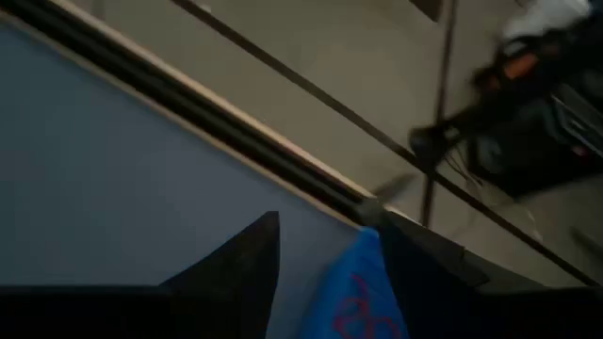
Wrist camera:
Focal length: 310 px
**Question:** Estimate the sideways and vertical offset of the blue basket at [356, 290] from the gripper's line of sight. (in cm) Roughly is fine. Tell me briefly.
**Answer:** 3 cm right and 13 cm down in the tool frame.

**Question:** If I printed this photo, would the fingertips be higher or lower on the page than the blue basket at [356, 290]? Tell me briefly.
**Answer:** The fingertips are higher in the photo.

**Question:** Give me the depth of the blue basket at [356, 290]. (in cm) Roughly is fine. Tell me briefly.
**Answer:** Depth: 26 cm.

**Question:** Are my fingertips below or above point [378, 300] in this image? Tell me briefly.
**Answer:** The fingertips appear above point [378, 300] in the image.

